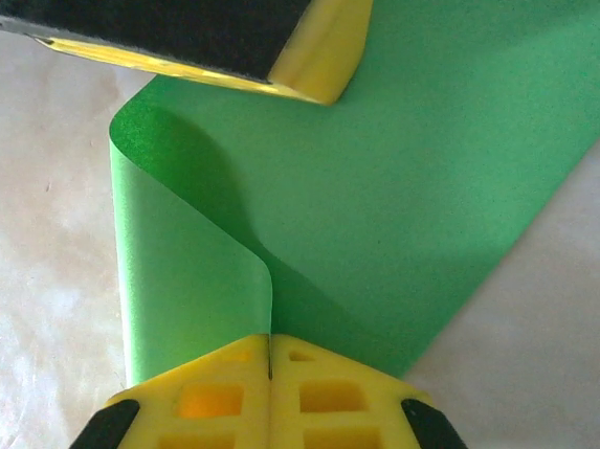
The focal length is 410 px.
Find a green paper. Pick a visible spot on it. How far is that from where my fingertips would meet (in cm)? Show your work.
Where the fingertips would meet: at (267, 357), depth: about 9.3 cm
Green paper: at (380, 202), depth: about 9.4 cm
Forward = object depth - fingertip depth = 9.4 - 9.3 = 0.1 cm
Right of the fingertips: about 2.6 cm
Down from the fingertips: about -3.5 cm
Total distance = sqrt(forward^2 + right^2 + down^2) = sqrt(0.1^2 + 2.6^2 + (-3.5)^2) = 4.4 cm
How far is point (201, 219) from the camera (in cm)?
10.8
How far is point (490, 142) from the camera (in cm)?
8.7
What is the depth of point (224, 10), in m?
0.058
